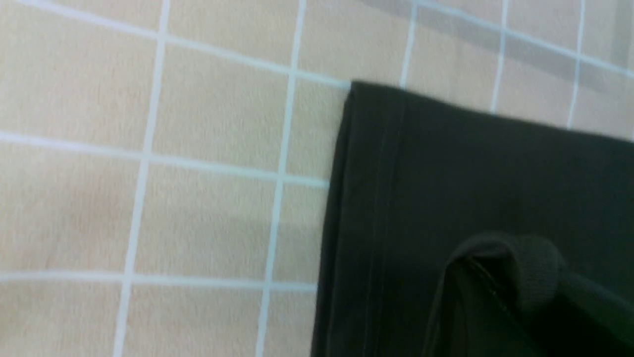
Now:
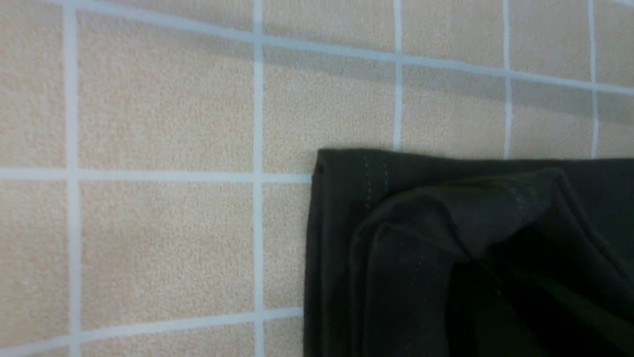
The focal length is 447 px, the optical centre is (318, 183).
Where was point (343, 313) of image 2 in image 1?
on the gripper
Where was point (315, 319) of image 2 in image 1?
on the gripper
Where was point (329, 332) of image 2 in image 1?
on the gripper
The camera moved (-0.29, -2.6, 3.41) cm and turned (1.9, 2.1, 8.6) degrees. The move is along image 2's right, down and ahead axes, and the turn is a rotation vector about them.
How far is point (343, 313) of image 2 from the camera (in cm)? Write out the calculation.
Same point in image 1: it moves with the camera, so can't triangulate
Depth: about 8.7 cm
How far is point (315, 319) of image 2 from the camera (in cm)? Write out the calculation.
Same point in image 1: it moves with the camera, so can't triangulate
Depth: about 14.4 cm
